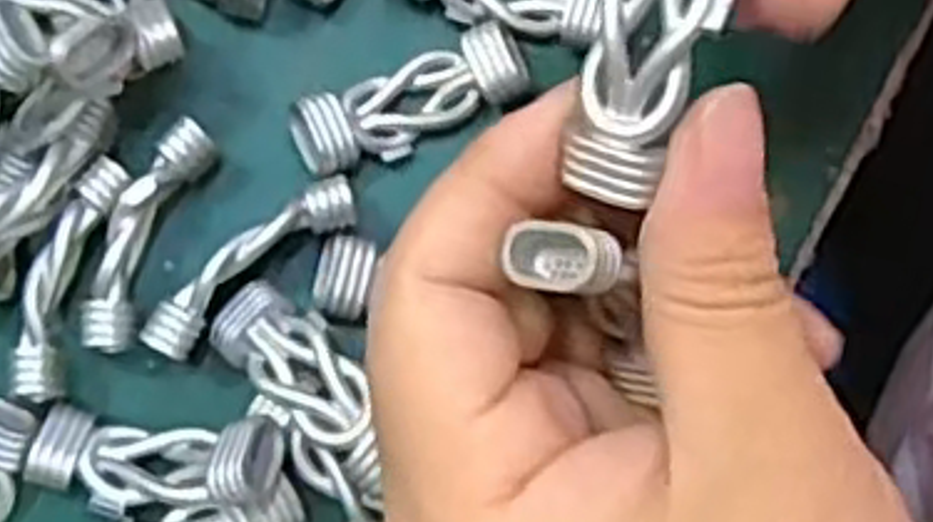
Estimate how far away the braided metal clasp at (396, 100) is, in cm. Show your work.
Edge pixels: (298, 153), (525, 58)
Physical size ≈ 4.7 cm
Size in the image = √((525 - 298)² + (153 - 58)²) = 246 px
Focal length ≈ 1420 px
Depth = focal length · physical size / size in the image = 1420 · 4.7 / 246 = 27.1 cm
